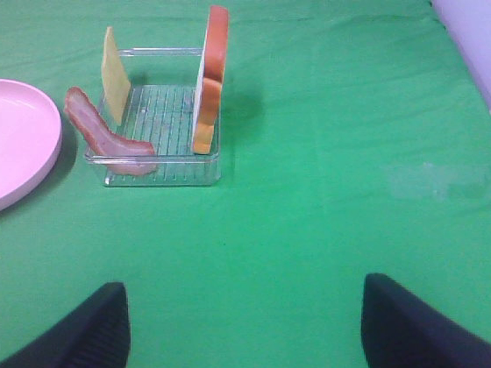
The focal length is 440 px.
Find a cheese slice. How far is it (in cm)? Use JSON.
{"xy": [116, 82], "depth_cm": 51.8}
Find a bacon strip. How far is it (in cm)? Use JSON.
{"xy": [106, 144], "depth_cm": 44.9}
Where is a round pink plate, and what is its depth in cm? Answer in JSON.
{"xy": [9, 120], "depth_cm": 51.9}
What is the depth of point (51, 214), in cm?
44.0
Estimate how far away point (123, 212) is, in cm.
44.3
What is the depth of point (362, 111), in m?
0.543
